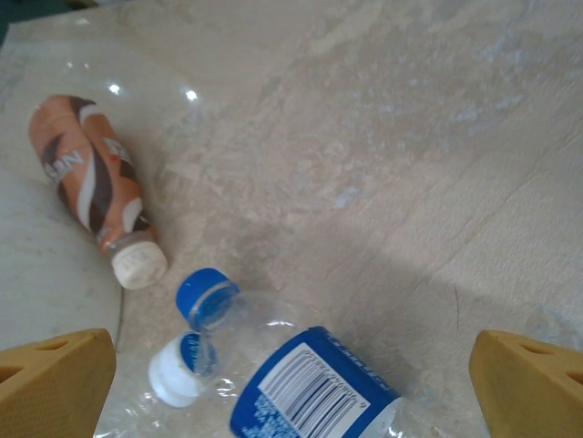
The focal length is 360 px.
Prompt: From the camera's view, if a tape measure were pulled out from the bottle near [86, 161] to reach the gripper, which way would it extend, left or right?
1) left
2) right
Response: 2

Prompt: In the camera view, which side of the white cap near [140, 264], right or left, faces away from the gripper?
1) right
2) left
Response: 2

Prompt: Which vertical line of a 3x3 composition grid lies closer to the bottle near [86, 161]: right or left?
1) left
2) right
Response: 1

